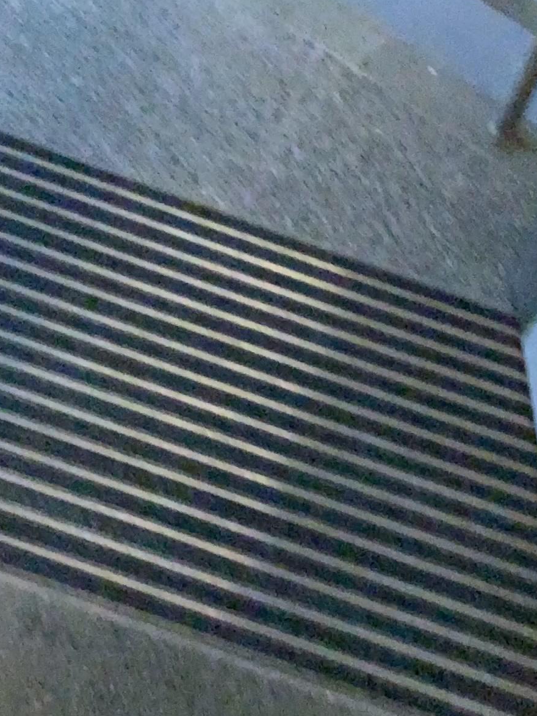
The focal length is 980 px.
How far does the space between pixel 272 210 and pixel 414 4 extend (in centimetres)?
214

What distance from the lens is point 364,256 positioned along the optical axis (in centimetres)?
152

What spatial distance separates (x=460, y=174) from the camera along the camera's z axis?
165cm

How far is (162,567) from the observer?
3.92 ft

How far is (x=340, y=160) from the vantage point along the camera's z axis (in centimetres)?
163

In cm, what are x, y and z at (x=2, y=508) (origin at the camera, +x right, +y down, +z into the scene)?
(-33, 19, 121)

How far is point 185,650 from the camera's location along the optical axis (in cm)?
114

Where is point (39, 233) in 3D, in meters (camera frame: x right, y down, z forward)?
(-0.34, -0.18, 1.46)

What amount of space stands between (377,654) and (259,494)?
0.84ft

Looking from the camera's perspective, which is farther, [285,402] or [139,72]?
[139,72]

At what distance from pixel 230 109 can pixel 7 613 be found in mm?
916

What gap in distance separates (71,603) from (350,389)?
0.49 meters

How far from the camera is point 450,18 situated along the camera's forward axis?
3364mm

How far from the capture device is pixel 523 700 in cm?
117

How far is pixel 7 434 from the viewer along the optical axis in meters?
1.27

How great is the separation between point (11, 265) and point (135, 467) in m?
0.37

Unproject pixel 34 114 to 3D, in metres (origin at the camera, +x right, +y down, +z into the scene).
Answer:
(-0.37, -0.38, 1.58)

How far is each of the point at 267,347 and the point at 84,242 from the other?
32cm

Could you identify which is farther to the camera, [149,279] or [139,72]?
[139,72]

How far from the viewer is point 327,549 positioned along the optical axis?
1242 mm
